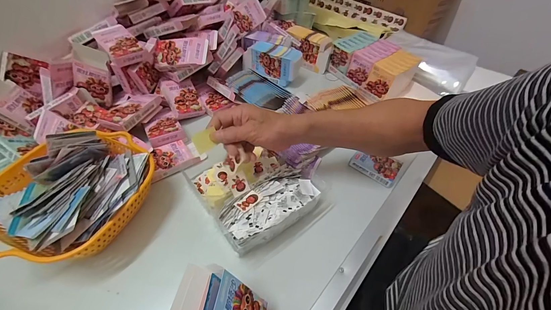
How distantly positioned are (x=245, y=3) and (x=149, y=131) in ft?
1.491

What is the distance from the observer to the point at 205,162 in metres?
0.489

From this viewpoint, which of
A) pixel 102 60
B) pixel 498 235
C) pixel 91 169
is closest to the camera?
pixel 498 235

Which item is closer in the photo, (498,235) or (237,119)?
(498,235)

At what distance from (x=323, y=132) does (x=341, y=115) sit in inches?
1.47

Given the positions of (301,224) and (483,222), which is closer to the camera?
(483,222)

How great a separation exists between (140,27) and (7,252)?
1.642 ft

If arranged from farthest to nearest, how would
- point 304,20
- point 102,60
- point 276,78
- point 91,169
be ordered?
1. point 304,20
2. point 276,78
3. point 102,60
4. point 91,169

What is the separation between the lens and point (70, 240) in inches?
13.07

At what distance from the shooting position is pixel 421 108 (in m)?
0.386

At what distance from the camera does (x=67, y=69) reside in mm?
504

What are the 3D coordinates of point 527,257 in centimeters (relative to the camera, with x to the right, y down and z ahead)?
(18.7, 7.6, 18.6)

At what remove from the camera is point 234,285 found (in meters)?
0.279

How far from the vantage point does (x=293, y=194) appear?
41.5 cm

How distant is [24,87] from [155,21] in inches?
12.05

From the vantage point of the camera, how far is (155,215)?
42.4 cm

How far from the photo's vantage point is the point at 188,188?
44.9 cm

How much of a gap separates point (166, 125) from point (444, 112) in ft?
1.603

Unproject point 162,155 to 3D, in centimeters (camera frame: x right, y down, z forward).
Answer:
(-21.8, 0.1, 48.3)

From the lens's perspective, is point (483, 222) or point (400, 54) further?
point (400, 54)

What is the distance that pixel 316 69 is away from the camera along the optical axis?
78.7 centimetres

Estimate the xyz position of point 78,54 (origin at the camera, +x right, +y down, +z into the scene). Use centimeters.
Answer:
(-39.1, -19.8, 49.6)

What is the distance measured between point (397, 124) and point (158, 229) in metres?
0.420
